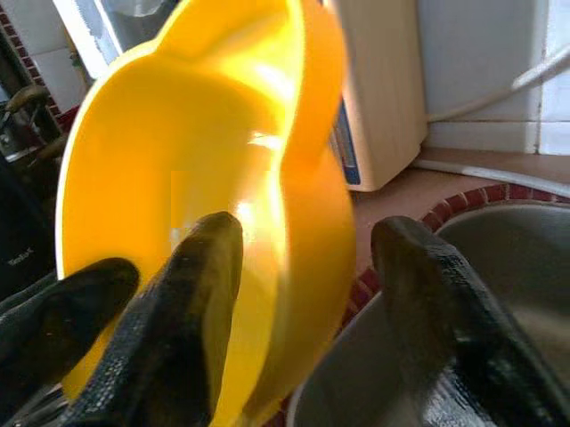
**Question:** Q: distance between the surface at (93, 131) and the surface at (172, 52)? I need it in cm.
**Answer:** roughly 4.5 cm

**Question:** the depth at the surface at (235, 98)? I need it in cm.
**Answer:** roughly 13.0 cm

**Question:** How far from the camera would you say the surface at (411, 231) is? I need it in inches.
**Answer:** roughly 3.4 in

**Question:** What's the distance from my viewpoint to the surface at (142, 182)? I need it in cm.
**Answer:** roughly 15.1 cm

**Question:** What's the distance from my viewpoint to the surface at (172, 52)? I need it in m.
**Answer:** roughly 0.109 m

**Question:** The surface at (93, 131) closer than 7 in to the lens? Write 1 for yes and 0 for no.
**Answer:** 1

